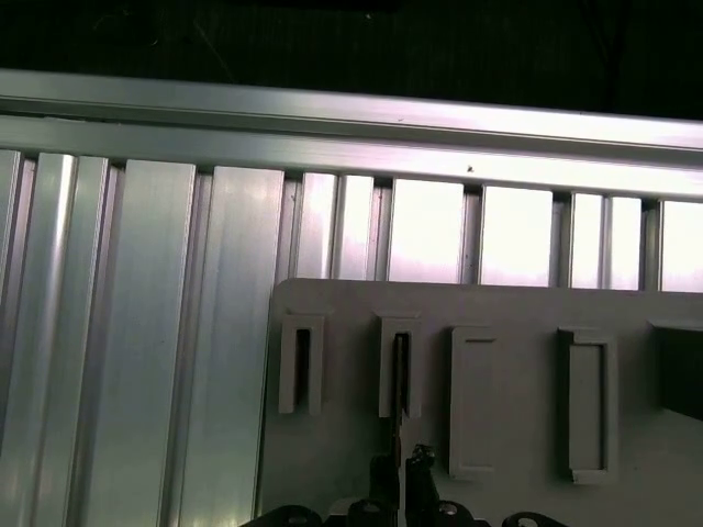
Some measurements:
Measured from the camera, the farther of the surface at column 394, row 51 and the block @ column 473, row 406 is the surface at column 394, row 51.
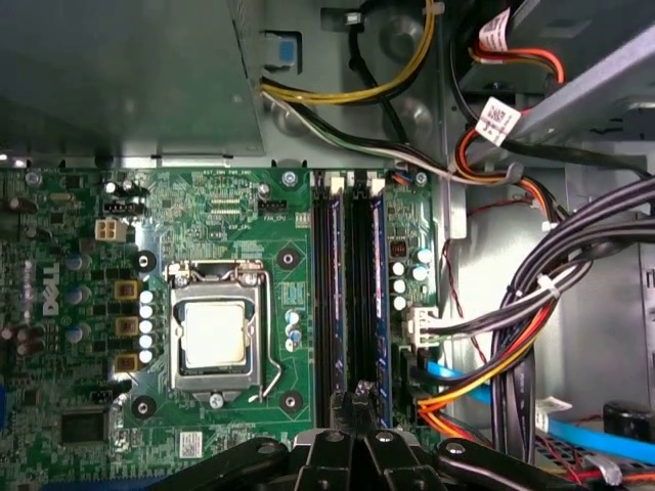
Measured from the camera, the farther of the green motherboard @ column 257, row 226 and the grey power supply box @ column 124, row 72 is the green motherboard.
